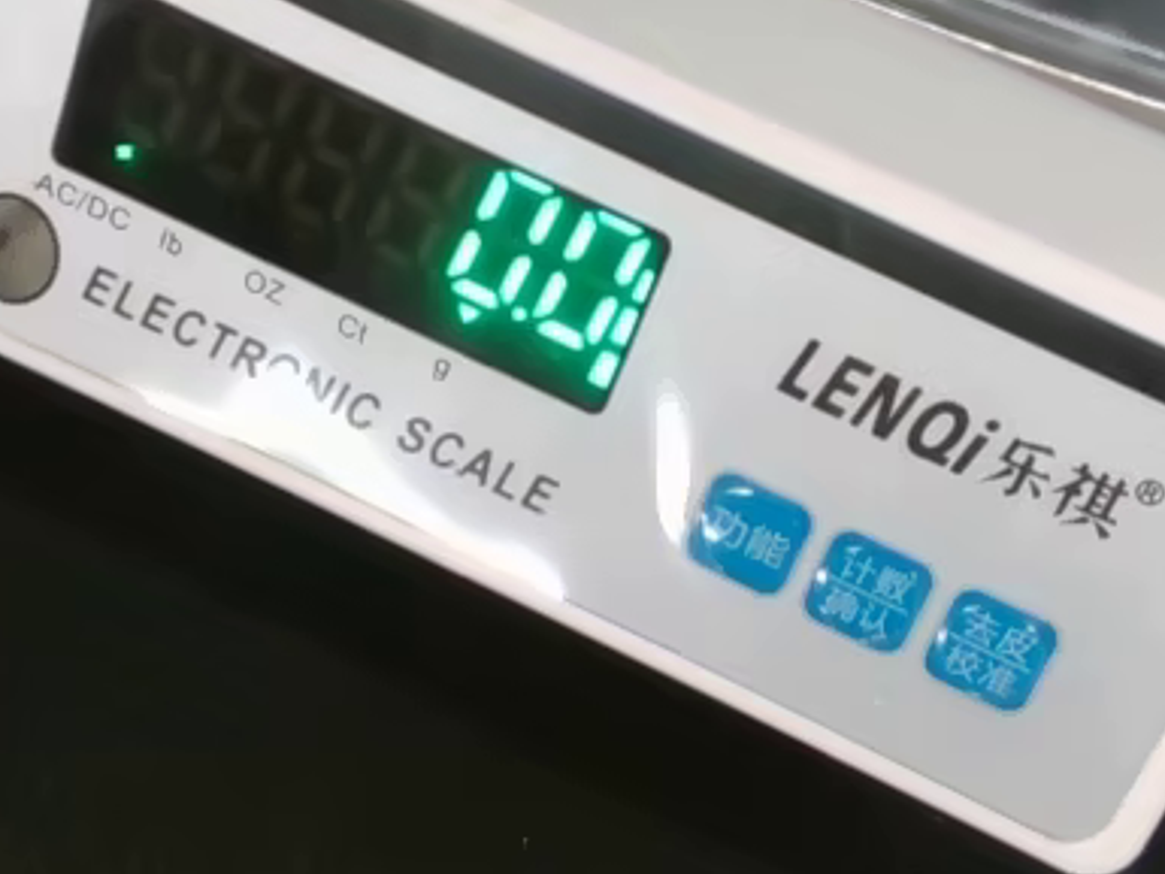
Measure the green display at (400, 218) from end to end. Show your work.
True span ≈ 7.6 cm
Edges: (77, 69), (635, 326)
Span in pixels = √((635 − 77)² + (326 − 69)²) = 614 px
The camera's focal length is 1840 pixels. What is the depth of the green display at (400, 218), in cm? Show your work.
Depth = focal length × true span ÷ span in pixels = 1840 × 7.6 ÷ 614 = 22.8 cm
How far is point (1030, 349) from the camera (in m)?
0.213
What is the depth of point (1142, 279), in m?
0.209
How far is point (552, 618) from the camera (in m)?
0.237
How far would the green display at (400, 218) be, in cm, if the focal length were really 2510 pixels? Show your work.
Depth = focal length × true span ÷ span in pixels = 2510 × 7.6 ÷ 614 = 31.1 cm
